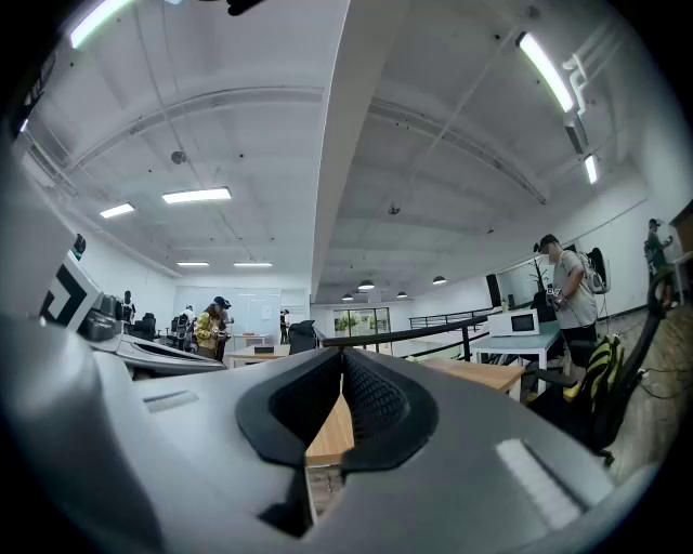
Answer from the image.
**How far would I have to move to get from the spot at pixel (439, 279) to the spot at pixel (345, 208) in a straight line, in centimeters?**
456.8 centimeters

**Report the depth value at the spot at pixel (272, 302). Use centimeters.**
535.9 centimeters

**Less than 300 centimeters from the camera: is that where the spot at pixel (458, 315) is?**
No

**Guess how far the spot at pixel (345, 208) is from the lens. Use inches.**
143.7 inches

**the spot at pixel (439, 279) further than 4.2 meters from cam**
Yes

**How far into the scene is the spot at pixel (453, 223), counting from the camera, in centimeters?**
429.2 centimeters

